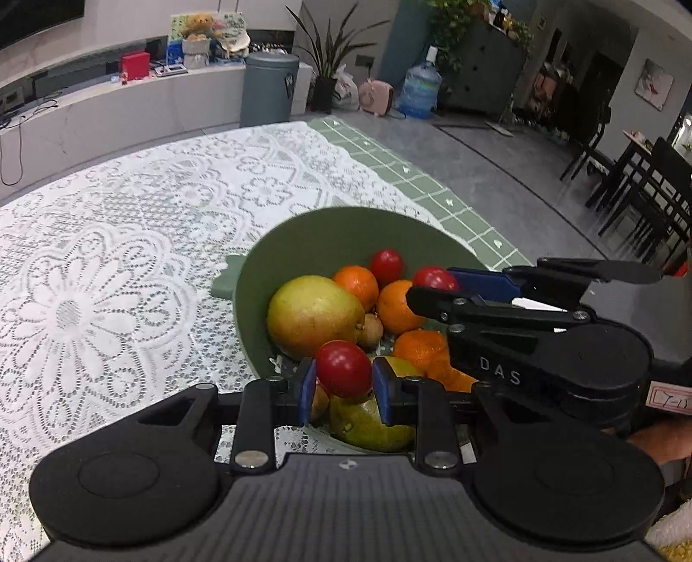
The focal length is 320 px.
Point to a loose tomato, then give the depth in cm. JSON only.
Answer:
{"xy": [386, 266], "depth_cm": 27.0}

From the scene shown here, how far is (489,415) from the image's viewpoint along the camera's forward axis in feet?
0.245

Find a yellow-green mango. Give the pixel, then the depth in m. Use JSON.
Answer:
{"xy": [313, 315], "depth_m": 0.210}

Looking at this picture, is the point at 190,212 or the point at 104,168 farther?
the point at 104,168

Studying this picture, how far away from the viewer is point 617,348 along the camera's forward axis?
0.286 feet

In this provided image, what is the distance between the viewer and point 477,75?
2196 mm

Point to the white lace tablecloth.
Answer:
[108, 259]

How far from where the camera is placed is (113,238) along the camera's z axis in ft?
0.928

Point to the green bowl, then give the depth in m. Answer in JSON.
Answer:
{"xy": [277, 259], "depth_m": 0.225}

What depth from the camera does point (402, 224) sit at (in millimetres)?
270

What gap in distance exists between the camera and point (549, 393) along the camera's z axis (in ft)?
0.289

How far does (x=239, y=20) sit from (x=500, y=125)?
2.756 m

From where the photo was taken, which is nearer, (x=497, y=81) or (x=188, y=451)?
(x=188, y=451)

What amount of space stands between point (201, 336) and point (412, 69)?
2.404 meters

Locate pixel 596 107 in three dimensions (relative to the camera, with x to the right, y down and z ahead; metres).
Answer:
(3.735, -2.724, 3.170)

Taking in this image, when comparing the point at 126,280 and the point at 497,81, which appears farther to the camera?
the point at 497,81

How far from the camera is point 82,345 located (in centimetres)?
20.2

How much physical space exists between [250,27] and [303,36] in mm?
331

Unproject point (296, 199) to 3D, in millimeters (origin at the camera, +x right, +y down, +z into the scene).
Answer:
(-63, -110, 389)

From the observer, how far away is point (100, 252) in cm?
26.7

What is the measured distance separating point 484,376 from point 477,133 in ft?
9.078
